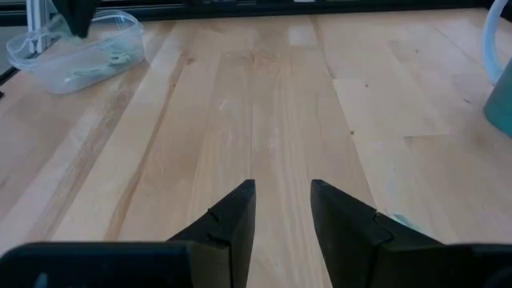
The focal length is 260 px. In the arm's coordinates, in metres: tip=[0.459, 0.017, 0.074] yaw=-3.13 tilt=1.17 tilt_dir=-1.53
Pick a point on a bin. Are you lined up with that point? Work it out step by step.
Bin: at (76, 52)
Where the gripper would land if lowered straight down: (281, 265)
Gap right in the image: about -0.227 m
Gap up in the image: about 0.226 m
Image right, in the arm's axes = (cos(yaw), sin(yaw)) = (cos(-3.13), sin(-3.13)) = (-1.000, -0.012)
Image up, in the arm's axes = (-sin(yaw), cos(yaw)) = (0.012, -1.000)
Move = gap right * image right + gap up * image up = -0.227 * (-1.000, -0.012) + 0.226 * (0.012, -1.000) = (0.230, -0.223) m
New position = tip + move = (0.459, 0.017) + (0.230, -0.223) = (0.689, -0.206) m
Length of the move = sqrt(0.230^2 + (-0.223)^2) = 0.320 m
Lined up (within 0.02 m)? 0.320 >= 0.02, so no
